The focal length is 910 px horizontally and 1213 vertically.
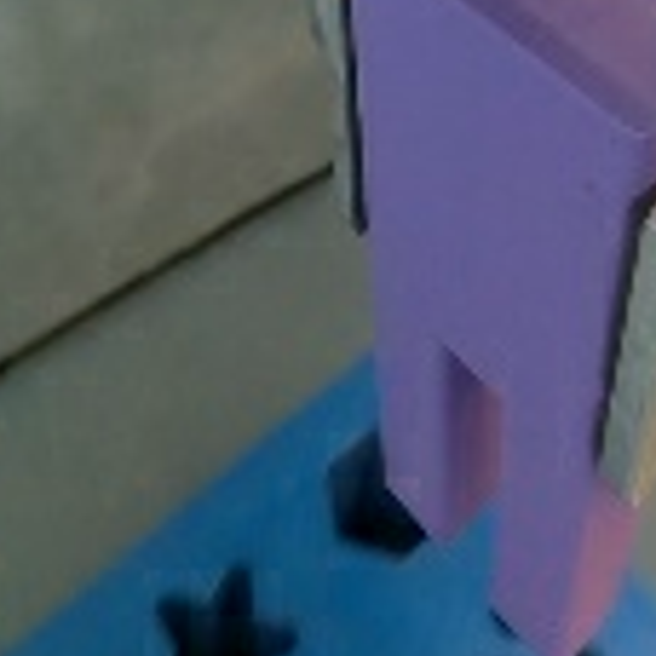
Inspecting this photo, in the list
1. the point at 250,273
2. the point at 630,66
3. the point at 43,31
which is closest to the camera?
the point at 630,66

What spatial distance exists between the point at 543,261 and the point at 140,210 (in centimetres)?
32.2

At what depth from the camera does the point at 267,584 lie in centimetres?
29.1

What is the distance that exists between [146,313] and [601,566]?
0.293 m

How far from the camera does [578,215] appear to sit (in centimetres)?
12.1

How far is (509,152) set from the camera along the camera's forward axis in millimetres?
127

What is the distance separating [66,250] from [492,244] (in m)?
0.308

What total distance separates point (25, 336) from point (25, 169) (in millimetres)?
52

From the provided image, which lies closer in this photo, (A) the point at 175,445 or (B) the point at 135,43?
(A) the point at 175,445

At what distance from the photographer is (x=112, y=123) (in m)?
0.424

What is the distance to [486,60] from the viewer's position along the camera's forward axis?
0.124m

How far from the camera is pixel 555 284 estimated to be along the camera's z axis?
131mm

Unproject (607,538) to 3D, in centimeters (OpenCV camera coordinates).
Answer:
(5.3, 2.9, 16.3)

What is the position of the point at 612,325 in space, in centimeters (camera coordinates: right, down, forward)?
(4.1, 0.0, 12.7)

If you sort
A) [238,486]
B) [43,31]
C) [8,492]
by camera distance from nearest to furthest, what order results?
1. [238,486]
2. [8,492]
3. [43,31]

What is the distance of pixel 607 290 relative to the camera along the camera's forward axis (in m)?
0.123

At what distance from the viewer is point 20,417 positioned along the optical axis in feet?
1.292

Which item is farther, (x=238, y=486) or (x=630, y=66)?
(x=238, y=486)

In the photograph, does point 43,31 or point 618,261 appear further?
point 43,31

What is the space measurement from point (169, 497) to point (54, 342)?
85mm

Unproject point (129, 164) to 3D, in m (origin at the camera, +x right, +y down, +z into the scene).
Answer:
(-0.087, -0.053, 0.427)

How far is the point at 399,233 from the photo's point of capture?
0.160 m

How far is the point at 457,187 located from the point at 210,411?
0.269 meters
